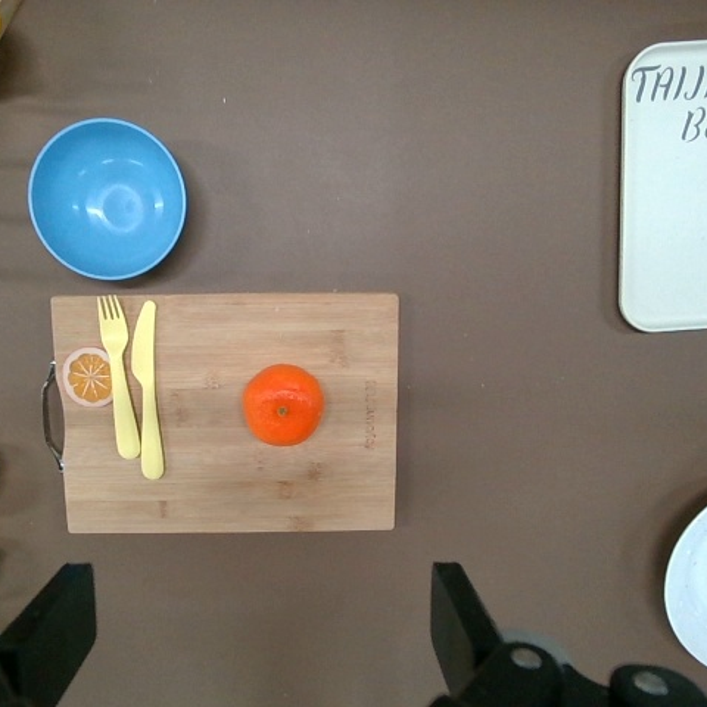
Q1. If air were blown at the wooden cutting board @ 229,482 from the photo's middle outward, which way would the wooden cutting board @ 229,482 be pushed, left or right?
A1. Left.

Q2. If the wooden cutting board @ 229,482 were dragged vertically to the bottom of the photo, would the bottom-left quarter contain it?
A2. Yes.

